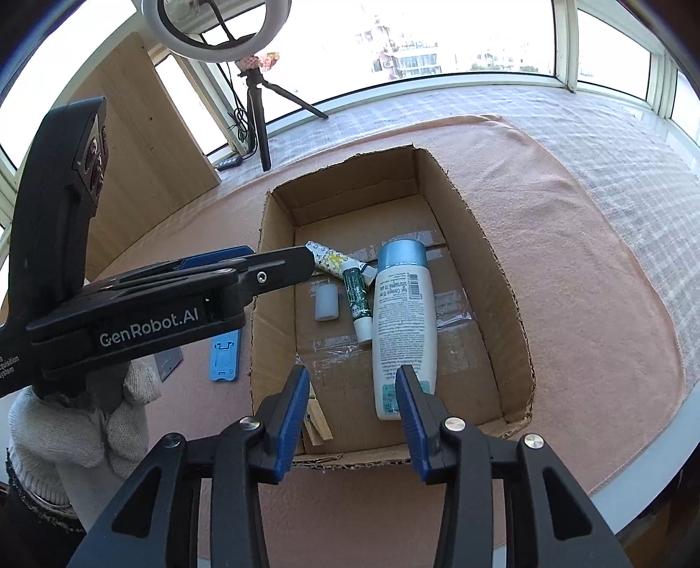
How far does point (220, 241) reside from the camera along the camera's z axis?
0.350 metres

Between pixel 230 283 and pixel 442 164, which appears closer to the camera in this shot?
pixel 230 283

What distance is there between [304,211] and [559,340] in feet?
0.941

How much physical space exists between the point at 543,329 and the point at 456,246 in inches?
4.11

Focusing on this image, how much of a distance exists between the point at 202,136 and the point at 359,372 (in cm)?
62.3

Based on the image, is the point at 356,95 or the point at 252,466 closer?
the point at 252,466

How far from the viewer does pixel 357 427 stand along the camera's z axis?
0.616 feet

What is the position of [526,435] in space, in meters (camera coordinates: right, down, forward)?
(0.057, 0.043, 0.066)

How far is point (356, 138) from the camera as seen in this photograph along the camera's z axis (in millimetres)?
385

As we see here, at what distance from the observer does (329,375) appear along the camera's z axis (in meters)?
0.212

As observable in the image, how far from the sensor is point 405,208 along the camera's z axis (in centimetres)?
27.2

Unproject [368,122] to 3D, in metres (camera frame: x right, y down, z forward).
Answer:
(0.031, -0.331, 0.413)

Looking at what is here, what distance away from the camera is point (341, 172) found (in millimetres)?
254

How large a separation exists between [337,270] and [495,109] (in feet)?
1.499

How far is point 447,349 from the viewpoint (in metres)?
0.194

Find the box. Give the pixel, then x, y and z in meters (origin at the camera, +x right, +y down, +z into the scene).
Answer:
(504, 278), at (0.094, -0.015, 0.147)

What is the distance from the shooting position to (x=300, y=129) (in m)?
0.472

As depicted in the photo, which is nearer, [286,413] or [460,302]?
[286,413]
